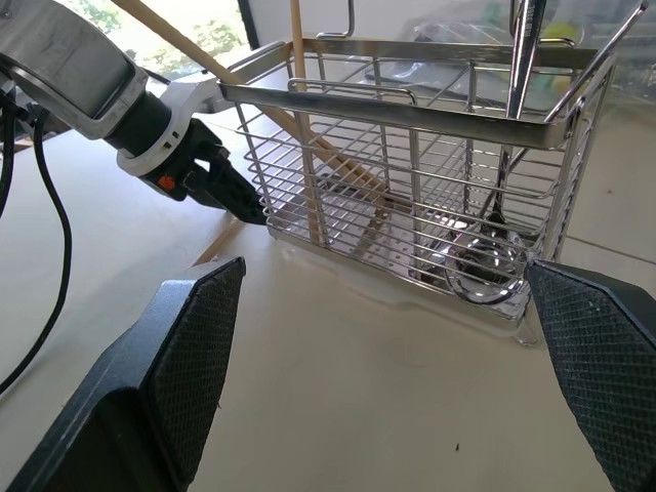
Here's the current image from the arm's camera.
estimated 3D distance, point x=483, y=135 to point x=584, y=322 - 3.9 in
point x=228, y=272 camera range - 3.6 in
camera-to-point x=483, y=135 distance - 6.2 in
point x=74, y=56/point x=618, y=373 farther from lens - point x=74, y=56
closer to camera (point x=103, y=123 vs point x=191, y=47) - point x=191, y=47
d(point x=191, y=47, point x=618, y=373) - 8.9 in
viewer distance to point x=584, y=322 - 3.1 in
